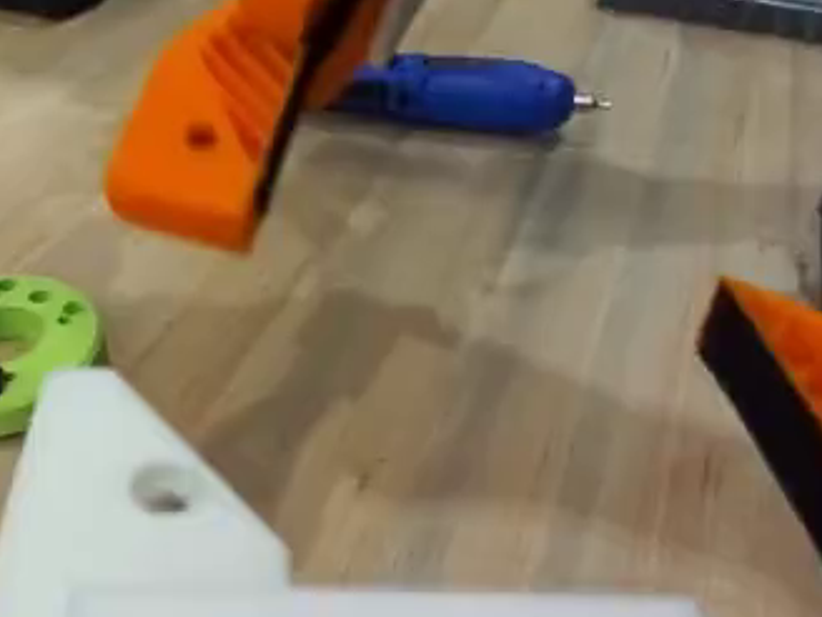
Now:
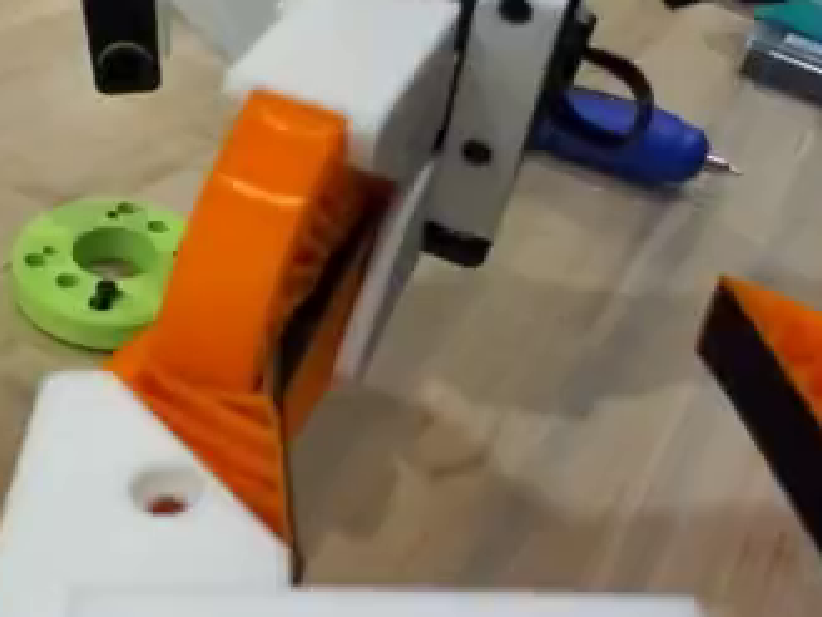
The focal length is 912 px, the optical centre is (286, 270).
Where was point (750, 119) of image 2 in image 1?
[614, 48]
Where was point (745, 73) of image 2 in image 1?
[602, 5]
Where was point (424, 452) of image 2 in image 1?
[355, 452]
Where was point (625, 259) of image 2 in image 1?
[516, 215]
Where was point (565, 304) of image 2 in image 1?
[464, 275]
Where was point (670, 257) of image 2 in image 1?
[559, 203]
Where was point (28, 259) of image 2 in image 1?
out of view
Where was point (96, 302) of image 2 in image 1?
out of view
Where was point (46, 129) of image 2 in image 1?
out of view
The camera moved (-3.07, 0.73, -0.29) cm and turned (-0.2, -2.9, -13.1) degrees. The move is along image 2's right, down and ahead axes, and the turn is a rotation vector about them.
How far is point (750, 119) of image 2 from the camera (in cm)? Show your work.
Same point in image 1: (614, 48)
Lens distortion: small
Corrected for the turn = (614, 48) rotated by (0.2, 2.9, 13.1) degrees = (711, 127)
Shift in x = 711 − 750 = -39 px
Pixels from centre = 711 − 286 = 425 px
Depth = (focal length × move right − pixels from centre × move ahead) / shift = (912 × (-3.07) − 425 × (-0.29)) / (-39) = (-2799.84 − (-123.25)) / (-39) = -2676.59 / (-39) = 68.6 cm
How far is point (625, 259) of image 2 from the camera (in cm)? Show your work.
Same point in image 1: (516, 215)
Lens distortion: small
Corrected for the turn = (516, 215) rotated by (0.2, 2.9, 13.1) degrees = (572, 271)
Shift in x = 572 − 625 = -53 px
Pixels from centre = 572 − 286 = 286 px
Depth = (focal length × move right − pixels from centre × move ahead) / shift = (912 × (-3.07) − 286 × (-0.29)) / (-53) = (-2799.84 − (-82.94)) / (-53) = -2716.9 / (-53) = 51.3 cm
